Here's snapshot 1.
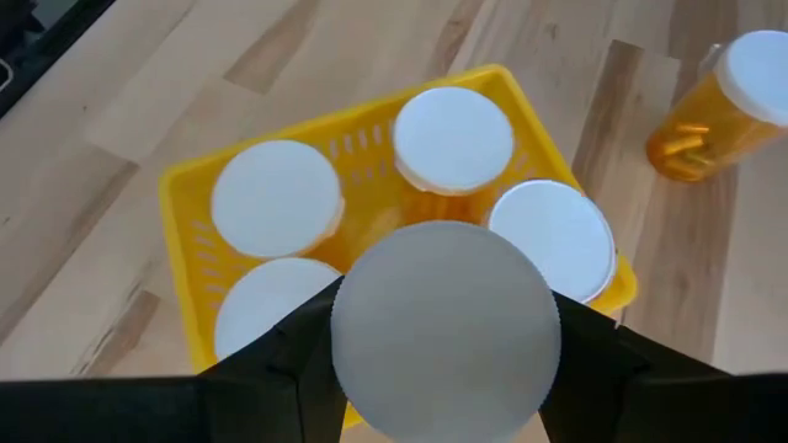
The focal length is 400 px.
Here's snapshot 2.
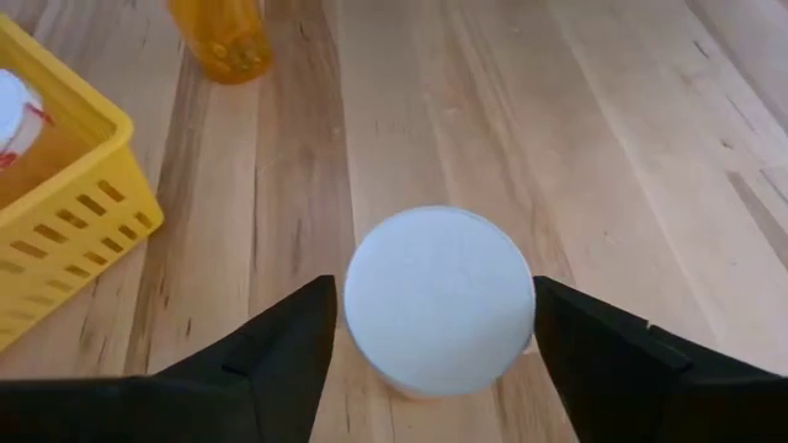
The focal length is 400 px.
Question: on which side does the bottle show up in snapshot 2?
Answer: left

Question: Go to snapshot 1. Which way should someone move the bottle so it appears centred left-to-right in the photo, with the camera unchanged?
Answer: left

